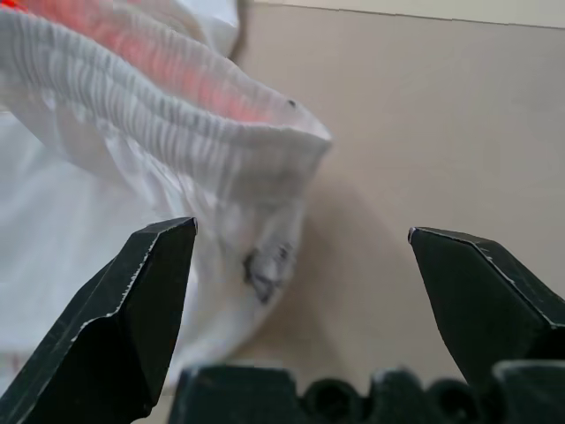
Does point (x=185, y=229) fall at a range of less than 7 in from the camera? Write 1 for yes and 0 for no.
1
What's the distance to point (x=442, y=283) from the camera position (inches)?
Its depth is about 3.4 in.
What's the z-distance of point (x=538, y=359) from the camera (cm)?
I'd estimate 5.9 cm.
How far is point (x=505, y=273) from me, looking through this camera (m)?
I'd estimate 0.066 m.
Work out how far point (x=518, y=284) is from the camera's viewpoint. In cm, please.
6.4 cm from the camera.
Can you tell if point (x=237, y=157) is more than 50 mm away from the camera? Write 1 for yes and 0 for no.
1
